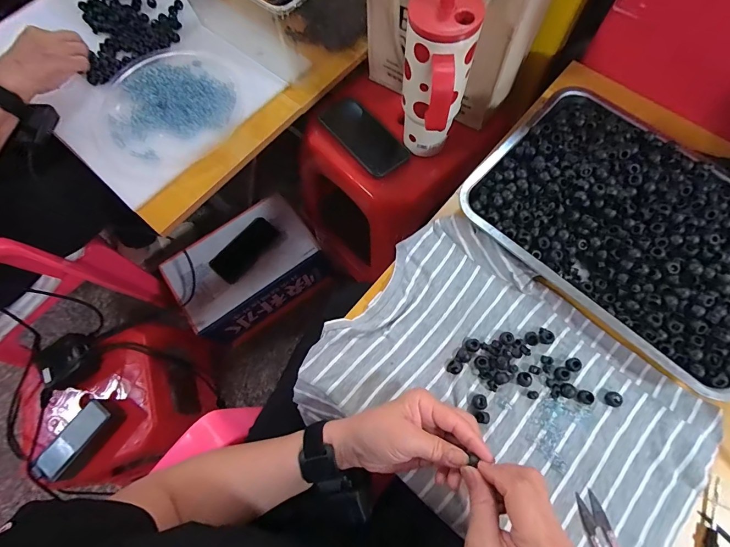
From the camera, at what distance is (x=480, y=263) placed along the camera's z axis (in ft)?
1.439

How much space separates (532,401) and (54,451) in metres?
0.724

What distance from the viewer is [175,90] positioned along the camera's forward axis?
0.571 meters

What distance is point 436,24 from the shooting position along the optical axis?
410mm

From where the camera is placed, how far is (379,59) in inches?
23.99

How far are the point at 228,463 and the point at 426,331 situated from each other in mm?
247

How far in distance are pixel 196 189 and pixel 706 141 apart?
72.2cm

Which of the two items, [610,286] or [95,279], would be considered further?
[95,279]

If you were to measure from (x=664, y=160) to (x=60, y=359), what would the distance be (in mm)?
956

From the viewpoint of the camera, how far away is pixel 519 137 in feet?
1.512

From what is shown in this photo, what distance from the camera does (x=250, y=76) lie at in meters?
0.602

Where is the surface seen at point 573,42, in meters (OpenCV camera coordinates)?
(0.338, -0.376, 0.589)

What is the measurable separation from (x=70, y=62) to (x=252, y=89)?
0.941 feet

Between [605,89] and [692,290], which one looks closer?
[692,290]

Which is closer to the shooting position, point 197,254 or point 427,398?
point 427,398

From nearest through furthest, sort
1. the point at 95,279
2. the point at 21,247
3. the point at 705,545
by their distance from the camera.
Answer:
the point at 705,545 < the point at 21,247 < the point at 95,279

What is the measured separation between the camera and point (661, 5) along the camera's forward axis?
44.2 cm

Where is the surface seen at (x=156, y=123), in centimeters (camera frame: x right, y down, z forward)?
(-32.6, -23.4, 56.7)

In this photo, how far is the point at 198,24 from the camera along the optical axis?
2.097 feet

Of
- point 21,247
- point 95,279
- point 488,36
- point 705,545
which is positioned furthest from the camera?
point 95,279

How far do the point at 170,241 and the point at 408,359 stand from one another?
816 millimetres

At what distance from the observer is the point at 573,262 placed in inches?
16.86

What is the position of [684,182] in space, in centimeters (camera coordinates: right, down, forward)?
(36.3, -10.4, 41.3)
